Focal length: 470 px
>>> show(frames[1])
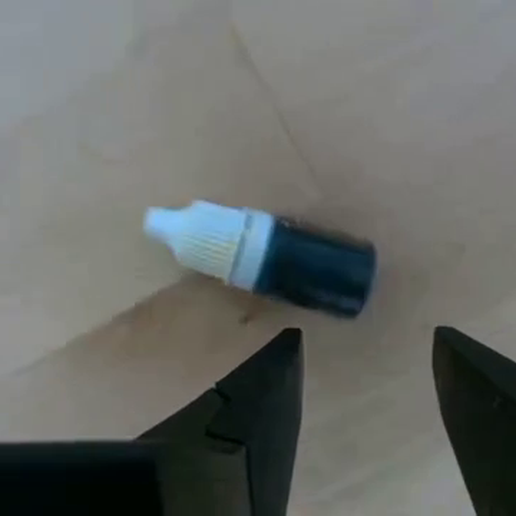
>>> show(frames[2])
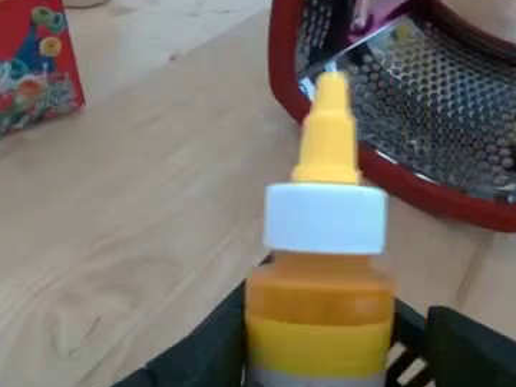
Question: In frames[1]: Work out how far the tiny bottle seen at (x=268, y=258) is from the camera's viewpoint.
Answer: 97mm

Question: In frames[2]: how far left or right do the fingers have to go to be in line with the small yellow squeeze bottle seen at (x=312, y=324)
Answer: 6mm to the left

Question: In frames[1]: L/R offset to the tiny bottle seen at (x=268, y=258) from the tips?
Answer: 21mm to the left

